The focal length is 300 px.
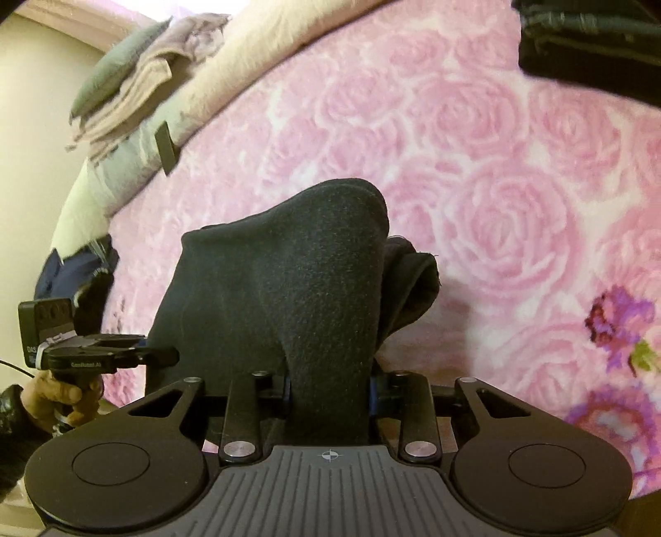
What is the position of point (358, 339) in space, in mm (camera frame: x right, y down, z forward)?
(12, 18, 100)

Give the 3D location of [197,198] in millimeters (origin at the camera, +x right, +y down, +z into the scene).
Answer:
(-258, -181, 583)

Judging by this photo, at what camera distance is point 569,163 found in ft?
0.573

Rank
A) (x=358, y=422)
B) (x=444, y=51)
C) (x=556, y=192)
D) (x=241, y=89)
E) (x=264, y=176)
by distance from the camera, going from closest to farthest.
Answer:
(x=358, y=422) → (x=556, y=192) → (x=444, y=51) → (x=264, y=176) → (x=241, y=89)

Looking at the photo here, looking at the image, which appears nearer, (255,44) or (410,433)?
(410,433)

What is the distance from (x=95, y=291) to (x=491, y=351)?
44.28 inches

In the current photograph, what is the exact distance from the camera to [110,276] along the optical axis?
0.899m

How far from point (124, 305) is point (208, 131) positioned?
1.742 ft

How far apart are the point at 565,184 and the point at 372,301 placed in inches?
8.14

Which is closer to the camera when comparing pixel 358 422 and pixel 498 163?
pixel 358 422

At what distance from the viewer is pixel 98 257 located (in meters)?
0.978

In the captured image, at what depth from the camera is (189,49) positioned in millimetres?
695

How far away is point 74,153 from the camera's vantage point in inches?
39.34

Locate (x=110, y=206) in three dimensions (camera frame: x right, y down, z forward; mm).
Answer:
(-901, -337, 1055)

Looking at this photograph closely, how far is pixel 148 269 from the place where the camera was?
671 millimetres

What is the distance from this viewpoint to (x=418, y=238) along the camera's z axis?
0.831 feet

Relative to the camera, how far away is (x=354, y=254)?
0.106m

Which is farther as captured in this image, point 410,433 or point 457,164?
point 457,164

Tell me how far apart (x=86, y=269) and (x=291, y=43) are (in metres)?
0.993

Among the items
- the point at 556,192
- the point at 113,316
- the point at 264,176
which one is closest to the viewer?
the point at 556,192

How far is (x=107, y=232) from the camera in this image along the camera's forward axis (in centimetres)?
113.2

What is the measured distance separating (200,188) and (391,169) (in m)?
0.448

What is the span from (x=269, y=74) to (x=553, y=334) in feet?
2.272
